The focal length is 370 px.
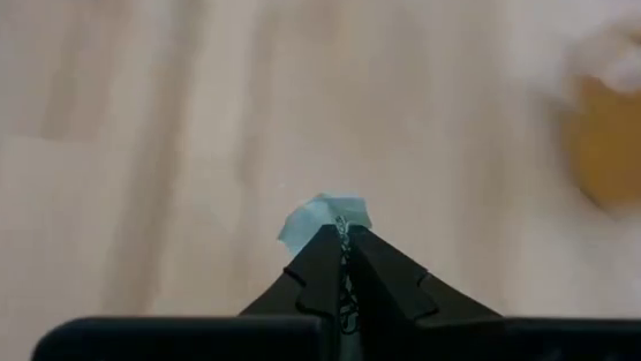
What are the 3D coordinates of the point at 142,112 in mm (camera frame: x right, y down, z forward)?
(-105, -40, 213)

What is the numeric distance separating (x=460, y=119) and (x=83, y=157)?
244 millimetres

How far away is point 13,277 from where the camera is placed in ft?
0.59

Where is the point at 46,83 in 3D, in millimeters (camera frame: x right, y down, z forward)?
(-156, -55, 203)

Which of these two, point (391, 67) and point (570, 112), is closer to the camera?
point (391, 67)

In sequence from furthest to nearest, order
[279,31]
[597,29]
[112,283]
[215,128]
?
[597,29], [279,31], [215,128], [112,283]

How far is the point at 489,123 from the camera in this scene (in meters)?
0.28

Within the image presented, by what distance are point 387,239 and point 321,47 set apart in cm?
13.5

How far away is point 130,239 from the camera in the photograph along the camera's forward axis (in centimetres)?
19.8

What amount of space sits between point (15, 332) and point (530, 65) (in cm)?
37.8

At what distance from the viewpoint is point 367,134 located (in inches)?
9.79

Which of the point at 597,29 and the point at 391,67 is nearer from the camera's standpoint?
the point at 391,67

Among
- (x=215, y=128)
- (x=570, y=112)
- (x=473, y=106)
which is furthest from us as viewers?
(x=570, y=112)

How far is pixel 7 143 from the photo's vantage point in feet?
0.63

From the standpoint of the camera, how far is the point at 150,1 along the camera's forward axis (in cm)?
22.8

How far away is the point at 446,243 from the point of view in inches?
9.73

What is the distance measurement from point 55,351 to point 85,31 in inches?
9.37

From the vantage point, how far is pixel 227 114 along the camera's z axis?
0.743 ft

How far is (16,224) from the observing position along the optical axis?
185mm

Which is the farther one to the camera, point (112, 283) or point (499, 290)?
point (499, 290)

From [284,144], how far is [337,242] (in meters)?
0.15

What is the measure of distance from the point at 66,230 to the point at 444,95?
0.25m

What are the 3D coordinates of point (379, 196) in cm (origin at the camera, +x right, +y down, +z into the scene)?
(3.8, 1.0, 24.2)
